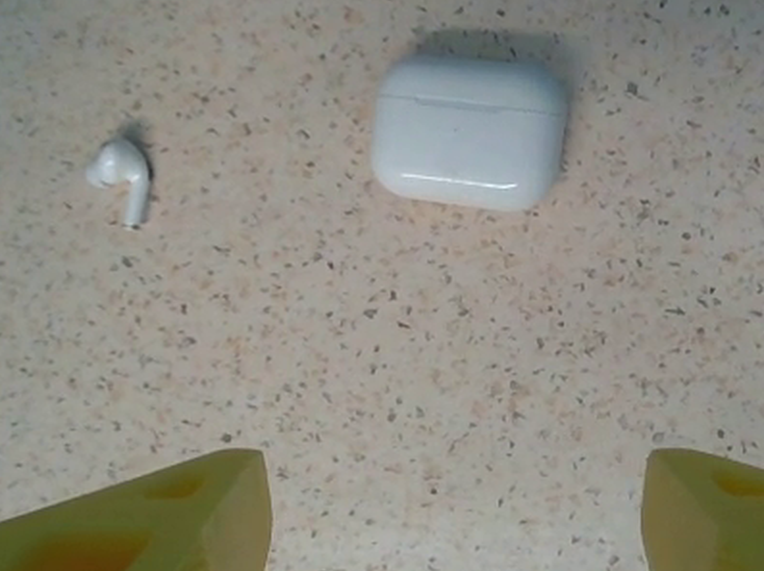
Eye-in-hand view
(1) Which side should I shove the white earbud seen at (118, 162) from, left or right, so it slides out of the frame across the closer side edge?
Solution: Right.
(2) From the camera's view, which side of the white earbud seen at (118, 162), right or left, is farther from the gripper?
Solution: Left.
